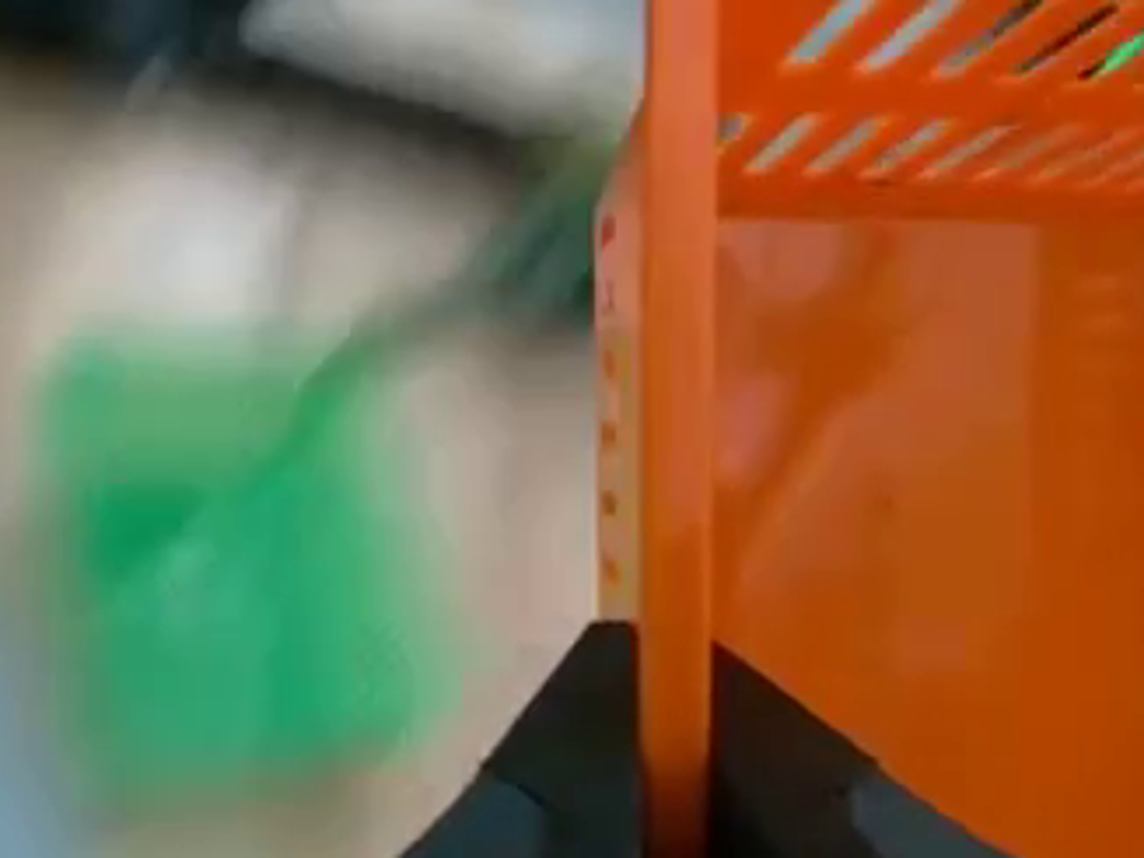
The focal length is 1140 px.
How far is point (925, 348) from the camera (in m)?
0.193
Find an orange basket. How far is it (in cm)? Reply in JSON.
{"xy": [1121, 236], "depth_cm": 19.6}
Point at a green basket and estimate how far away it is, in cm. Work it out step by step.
Position in the image: (257, 628)
Edges: (67, 571), (418, 529)
Span in the image = √((418 − 67)² + (571 − 529)²) = 354 px
Real span ≈ 14.7 cm
Depth = focal length × real span ÷ span in the image = 1140 × 14.7 ÷ 354 = 47.3 cm
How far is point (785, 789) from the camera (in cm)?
7.5
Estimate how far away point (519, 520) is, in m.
0.534
